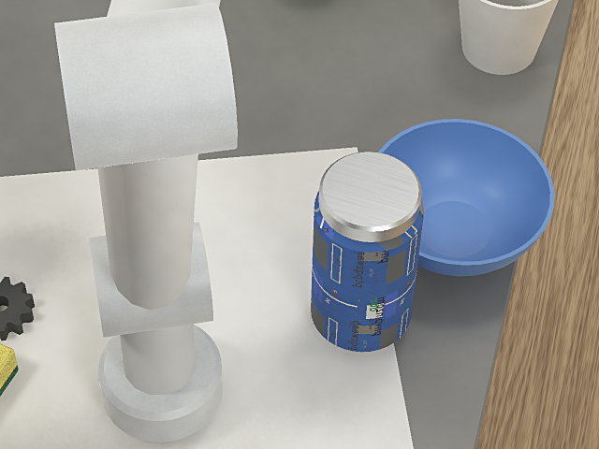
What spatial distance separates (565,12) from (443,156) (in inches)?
8.18

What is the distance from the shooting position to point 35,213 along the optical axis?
1.16 m

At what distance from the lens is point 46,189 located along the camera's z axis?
1.17 metres

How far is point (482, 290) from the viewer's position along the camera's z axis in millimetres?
1124

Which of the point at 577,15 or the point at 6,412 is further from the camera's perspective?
the point at 577,15

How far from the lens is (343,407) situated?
1063 mm

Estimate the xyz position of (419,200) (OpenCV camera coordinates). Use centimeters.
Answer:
(7.5, -1.5, 99.6)

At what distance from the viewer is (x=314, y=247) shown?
1.04m

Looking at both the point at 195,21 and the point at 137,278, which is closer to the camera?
the point at 195,21

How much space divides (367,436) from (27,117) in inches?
14.80

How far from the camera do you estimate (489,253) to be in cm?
113.8

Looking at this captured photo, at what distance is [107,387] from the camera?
103.1cm

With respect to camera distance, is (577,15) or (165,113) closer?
(165,113)

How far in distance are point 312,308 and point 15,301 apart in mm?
205

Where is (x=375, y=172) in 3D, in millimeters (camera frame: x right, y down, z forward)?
(48, -33, 1007)

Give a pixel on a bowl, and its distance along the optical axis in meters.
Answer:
(474, 194), 1.170 meters

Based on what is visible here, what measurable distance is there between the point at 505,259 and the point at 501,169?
0.10m

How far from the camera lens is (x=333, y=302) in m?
1.05
